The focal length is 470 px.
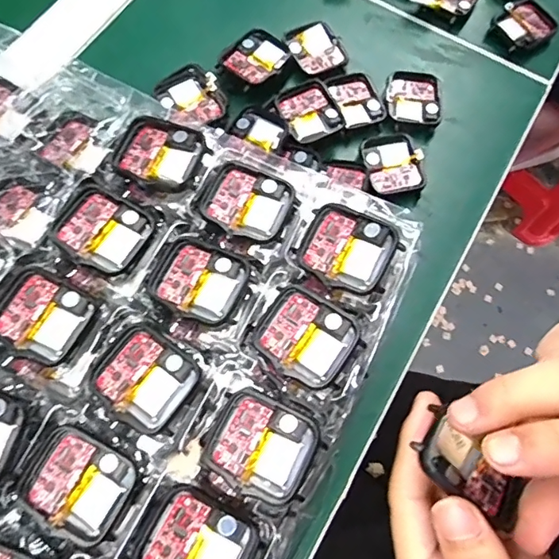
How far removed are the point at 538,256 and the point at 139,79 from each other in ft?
3.45

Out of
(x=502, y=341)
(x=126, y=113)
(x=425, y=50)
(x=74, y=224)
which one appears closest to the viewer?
(x=74, y=224)

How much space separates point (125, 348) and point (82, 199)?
8.1cm

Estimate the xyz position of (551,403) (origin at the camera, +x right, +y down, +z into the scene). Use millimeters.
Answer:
(95, 43, 164)

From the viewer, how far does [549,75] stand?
0.35 meters

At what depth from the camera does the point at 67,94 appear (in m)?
0.27

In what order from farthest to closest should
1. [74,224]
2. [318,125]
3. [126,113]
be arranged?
[318,125] > [126,113] > [74,224]

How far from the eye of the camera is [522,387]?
0.555 feet

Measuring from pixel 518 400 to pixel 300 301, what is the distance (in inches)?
3.85

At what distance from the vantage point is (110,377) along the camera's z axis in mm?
207

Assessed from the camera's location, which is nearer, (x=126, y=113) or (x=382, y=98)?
(x=126, y=113)

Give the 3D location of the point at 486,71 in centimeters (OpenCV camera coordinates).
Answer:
(15.3, -15.3, 34.6)

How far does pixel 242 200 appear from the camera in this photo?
0.24m

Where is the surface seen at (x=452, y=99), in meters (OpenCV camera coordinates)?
(0.123, -0.128, 0.333)

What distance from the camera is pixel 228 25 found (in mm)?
358

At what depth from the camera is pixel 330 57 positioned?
33.0cm

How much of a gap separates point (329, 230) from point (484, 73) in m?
0.21

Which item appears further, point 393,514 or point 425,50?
point 425,50

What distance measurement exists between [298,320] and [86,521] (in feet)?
0.40

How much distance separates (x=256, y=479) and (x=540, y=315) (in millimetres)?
1051

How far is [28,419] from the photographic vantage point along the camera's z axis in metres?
0.20

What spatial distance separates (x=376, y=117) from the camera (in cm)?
31.6

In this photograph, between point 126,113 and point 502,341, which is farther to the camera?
point 502,341
